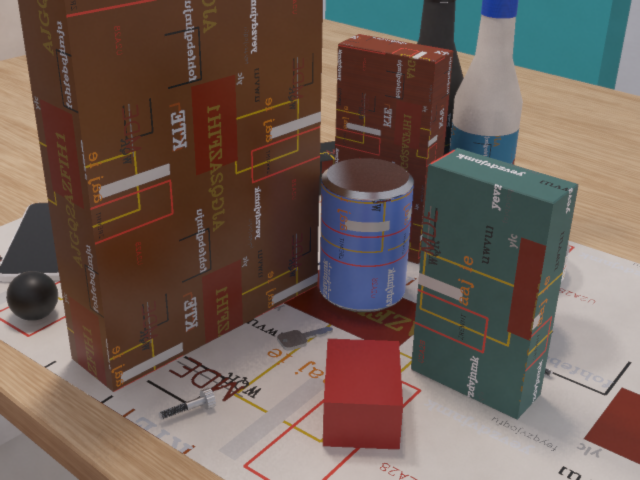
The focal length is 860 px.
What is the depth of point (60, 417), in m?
0.591
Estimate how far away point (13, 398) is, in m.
0.609
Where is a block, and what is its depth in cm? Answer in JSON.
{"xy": [362, 394], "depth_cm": 55.9}
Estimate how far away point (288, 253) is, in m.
0.701
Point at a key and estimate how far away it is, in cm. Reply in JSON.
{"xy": [300, 338], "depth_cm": 67.2}
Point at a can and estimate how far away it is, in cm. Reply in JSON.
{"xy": [364, 233], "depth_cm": 67.1}
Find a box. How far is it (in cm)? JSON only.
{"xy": [490, 277], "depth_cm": 56.5}
